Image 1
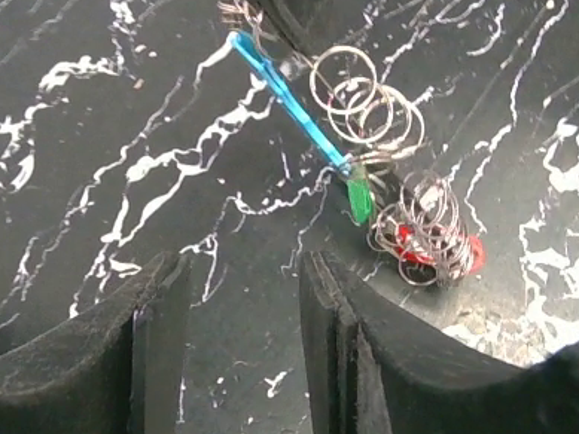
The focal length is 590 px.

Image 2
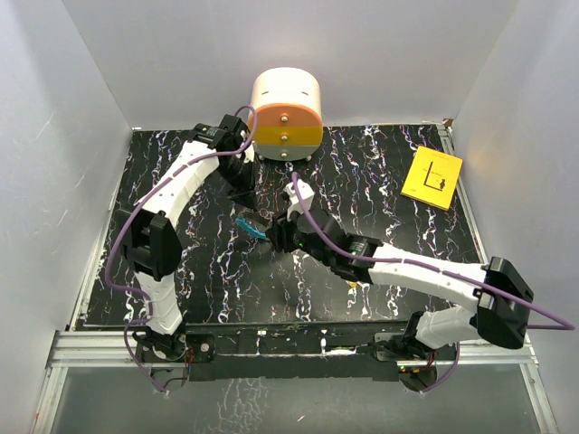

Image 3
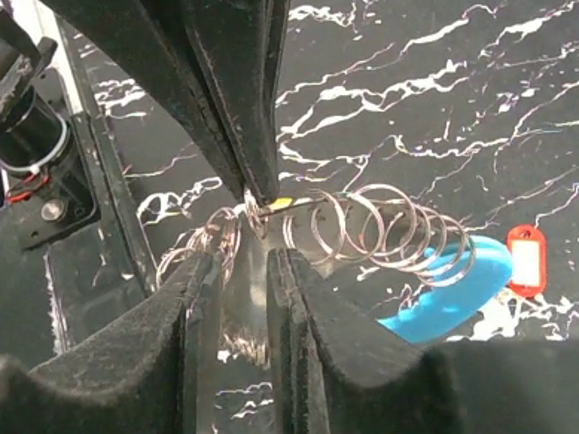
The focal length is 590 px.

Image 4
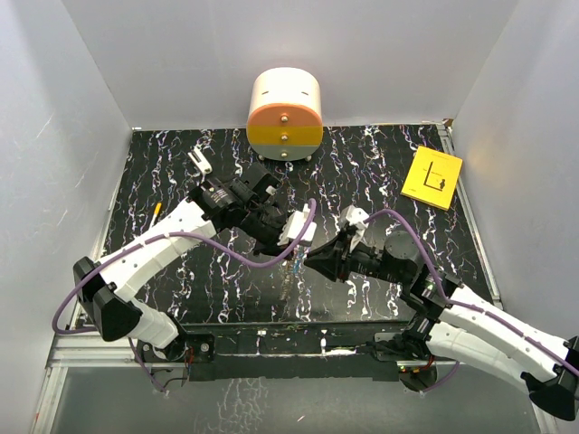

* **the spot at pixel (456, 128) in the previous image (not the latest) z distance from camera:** 43.3cm
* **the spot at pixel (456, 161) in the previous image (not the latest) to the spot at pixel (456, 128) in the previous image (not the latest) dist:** 2.9cm
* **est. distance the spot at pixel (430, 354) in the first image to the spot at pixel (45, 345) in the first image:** 5.5cm
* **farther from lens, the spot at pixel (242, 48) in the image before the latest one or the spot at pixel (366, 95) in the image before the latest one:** The spot at pixel (366, 95) in the image before the latest one
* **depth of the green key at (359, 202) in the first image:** 34.1cm
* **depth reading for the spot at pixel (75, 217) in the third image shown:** 46.4cm
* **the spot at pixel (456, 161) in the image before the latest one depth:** 42.0cm
